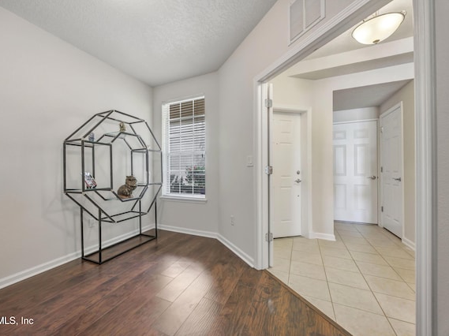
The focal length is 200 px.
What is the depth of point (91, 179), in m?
2.31
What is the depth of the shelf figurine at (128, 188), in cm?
266.2
